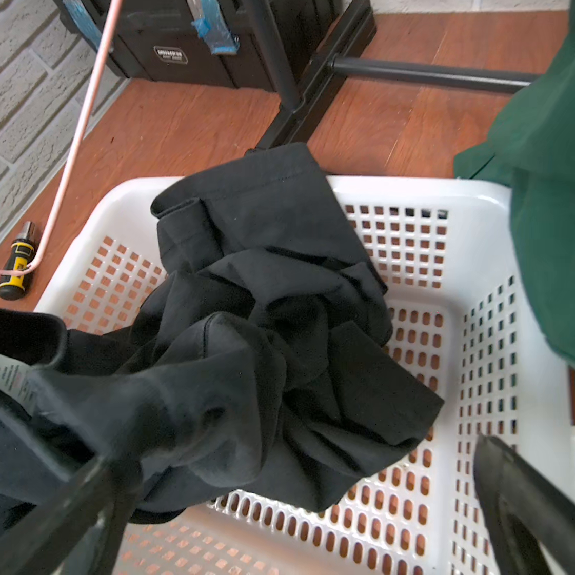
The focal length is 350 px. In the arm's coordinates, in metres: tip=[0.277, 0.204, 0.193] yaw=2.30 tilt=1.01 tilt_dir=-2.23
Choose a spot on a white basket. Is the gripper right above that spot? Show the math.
White basket: at (407, 524)
Going straight down, the gripper lands at: (368, 467)
Offset right in the image ≈ 0.019 m
Offset up in the image ≈ -0.030 m
Image right, in the arm's axes = (cos(yaw), sin(yaw)) = (cos(2.30), sin(2.30)) = (-0.666, 0.746)
Image up, in the arm's axes = (-sin(yaw), cos(yaw)) = (-0.746, -0.666)
Move = offset right · image right + offset up · image up = 0.019 · (-0.666, 0.746) + (-0.030) · (-0.746, -0.666) = (0.010, 0.034) m
New position = tip + move = (0.277, 0.204) + (0.010, 0.034) = (0.287, 0.238) m
Distance to move = √(0.010² + 0.034²) = 0.035 m
Lined up (within 0.02 m)? 0.035 ≥ 0.02, so no
